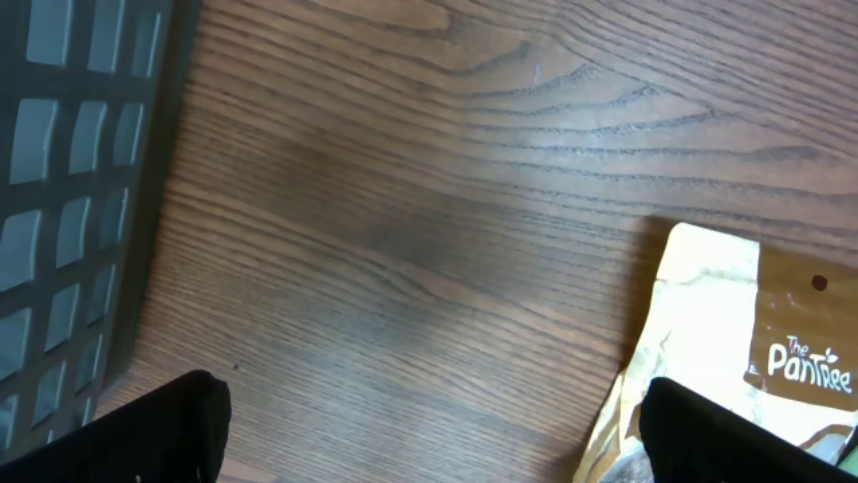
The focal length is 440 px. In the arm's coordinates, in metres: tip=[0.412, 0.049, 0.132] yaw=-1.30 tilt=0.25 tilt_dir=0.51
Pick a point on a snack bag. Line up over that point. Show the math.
Snack bag: at (748, 336)
Where the gripper would land: (445, 250)
Offset right in the image ≈ 0.140 m
Offset up in the image ≈ -0.028 m
Image right, in the arm's axes = (cos(yaw), sin(yaw)) = (cos(-1.30), sin(-1.30)) = (0.267, -0.964)
Image up, in the arm's axes = (-sin(yaw), cos(yaw)) = (0.964, 0.267)
Move = offset right × image right + offset up × image up = 0.140 × (0.267, -0.964) + (-0.028) × (0.964, 0.267) = (0.010, -0.142) m
Goal = tip + move = (0.412, 0.049) + (0.010, -0.142) = (0.422, -0.093) m
Distance to move = √(0.010² + (-0.142)²) = 0.142 m
Lined up already (within 0.02 m)? 0.142 ≥ 0.02, so no
